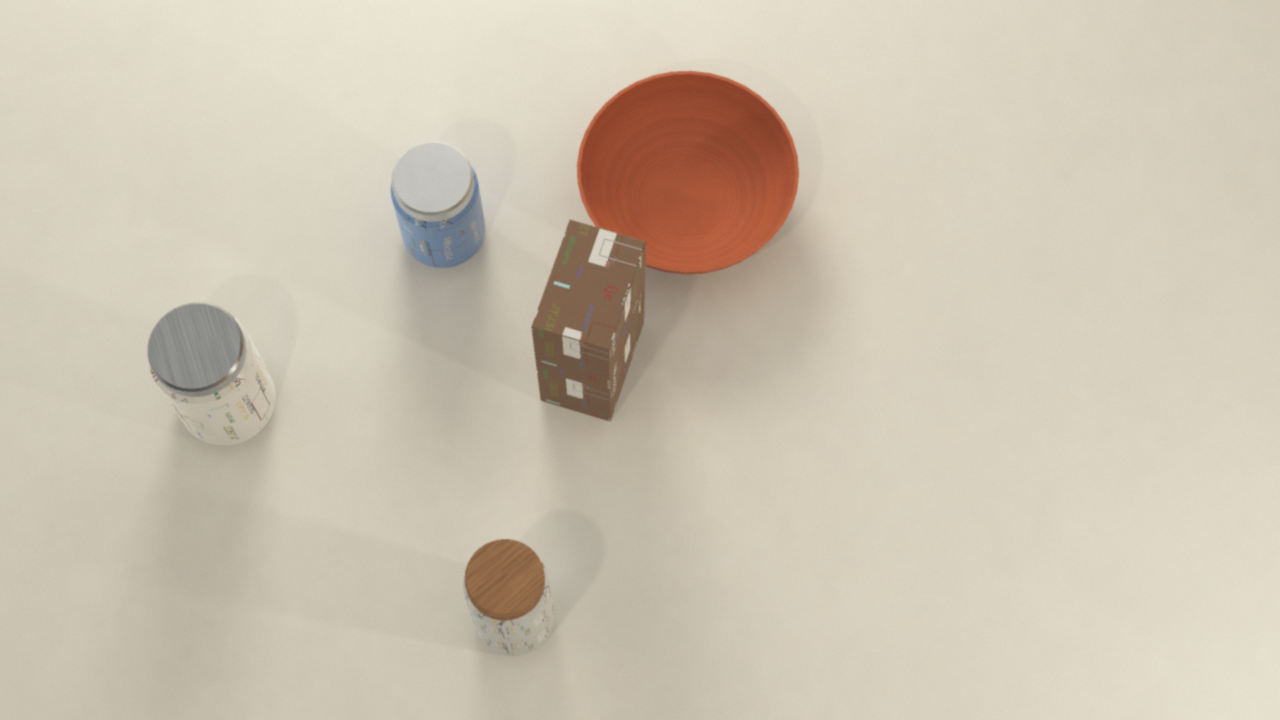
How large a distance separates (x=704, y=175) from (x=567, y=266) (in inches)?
9.52

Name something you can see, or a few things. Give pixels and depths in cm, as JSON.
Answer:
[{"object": "box", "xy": [590, 319], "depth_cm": 136.2}]

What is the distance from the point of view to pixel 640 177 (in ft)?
5.168

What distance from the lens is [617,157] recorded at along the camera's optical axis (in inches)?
61.71

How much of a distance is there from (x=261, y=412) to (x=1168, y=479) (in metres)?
0.703

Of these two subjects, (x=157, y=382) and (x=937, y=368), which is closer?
(x=157, y=382)

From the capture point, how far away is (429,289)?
1.545m

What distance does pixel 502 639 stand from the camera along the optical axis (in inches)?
54.45

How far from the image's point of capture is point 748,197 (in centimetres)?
156.7

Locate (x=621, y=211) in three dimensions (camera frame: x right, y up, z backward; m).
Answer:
(-0.015, 0.120, -1.558)

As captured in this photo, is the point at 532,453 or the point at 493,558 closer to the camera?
the point at 493,558

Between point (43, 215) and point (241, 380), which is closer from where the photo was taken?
point (241, 380)

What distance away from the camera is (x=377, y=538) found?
1475mm

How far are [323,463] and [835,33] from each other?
1.838 ft

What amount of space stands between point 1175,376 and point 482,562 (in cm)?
58.0

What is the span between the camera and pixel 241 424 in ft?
4.796

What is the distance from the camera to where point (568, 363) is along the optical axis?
4.623 ft

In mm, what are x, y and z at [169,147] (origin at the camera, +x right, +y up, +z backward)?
(-388, 175, -1587)
